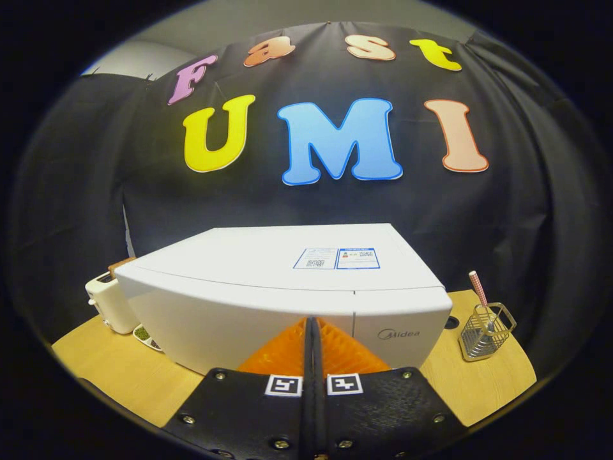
| the spot at column 188, row 221 camera distance | 704 mm. |
| camera range to the spot at column 425, row 163 | 495 mm. |
| sensor-to-white microwave at pixel column 258, row 287 distance | 162 mm. |
| camera-to-spot at column 153, row 329 distance | 207 mm. |
| measured depth of the spot at column 205, row 129 | 626 mm. |
